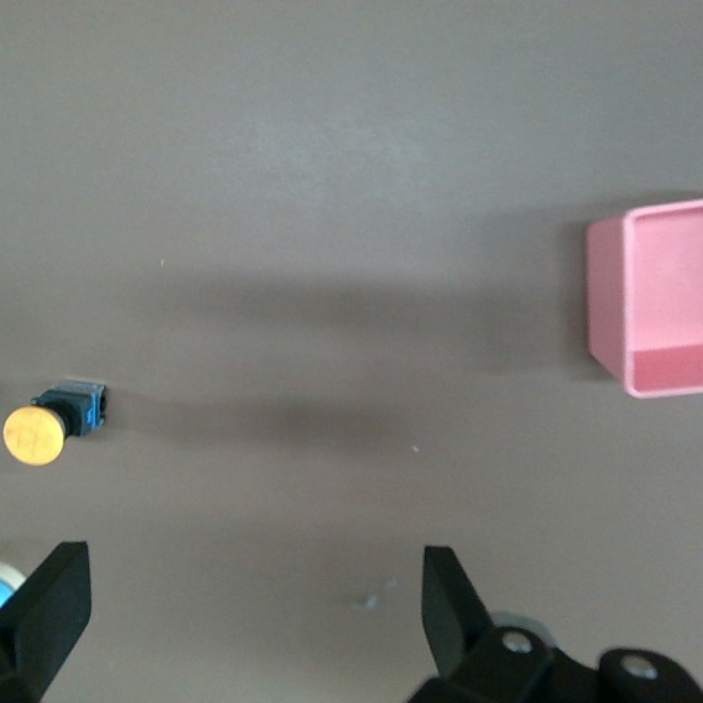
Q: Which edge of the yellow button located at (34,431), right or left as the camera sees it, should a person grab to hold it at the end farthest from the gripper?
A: Left
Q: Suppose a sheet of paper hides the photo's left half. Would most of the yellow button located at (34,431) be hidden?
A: Yes
